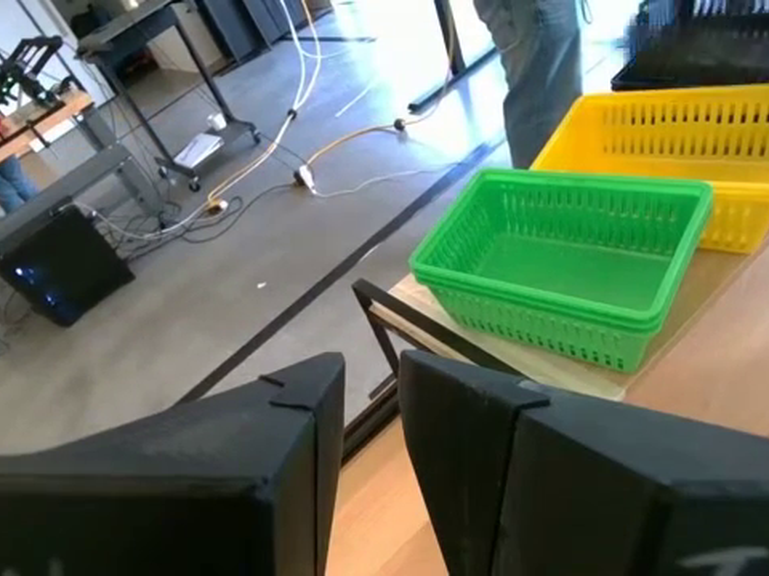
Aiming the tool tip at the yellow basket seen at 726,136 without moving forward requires 0.290 metres right and 0.034 metres up.
